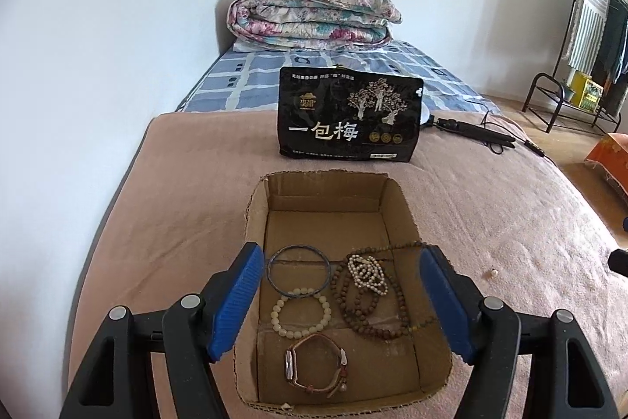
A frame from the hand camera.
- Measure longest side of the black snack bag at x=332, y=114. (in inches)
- Estimated 9.2 in.
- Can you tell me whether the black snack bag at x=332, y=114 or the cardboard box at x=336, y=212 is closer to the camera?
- The cardboard box sits closer.
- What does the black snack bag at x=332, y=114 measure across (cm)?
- Roughly 14.7 cm.
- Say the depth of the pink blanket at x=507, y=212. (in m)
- I'd say 0.400 m.
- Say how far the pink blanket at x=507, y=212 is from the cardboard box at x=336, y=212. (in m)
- Around 0.294 m.
